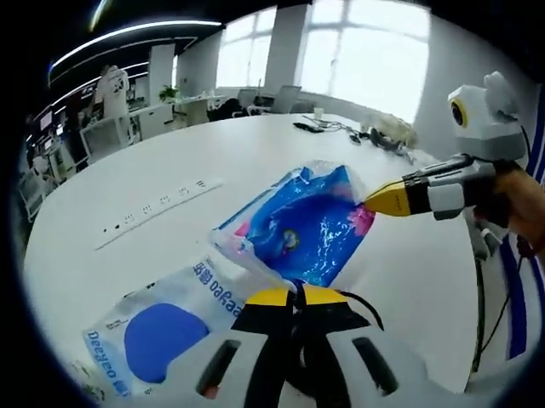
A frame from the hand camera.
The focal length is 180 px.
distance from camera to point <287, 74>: 216.6 centimetres
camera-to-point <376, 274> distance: 22.4 centimetres
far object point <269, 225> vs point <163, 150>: Point <163, 150>
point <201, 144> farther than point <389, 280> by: 31.0 centimetres
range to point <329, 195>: 16.7 centimetres
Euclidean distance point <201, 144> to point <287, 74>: 247.2 centimetres
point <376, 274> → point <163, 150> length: 67.0 centimetres
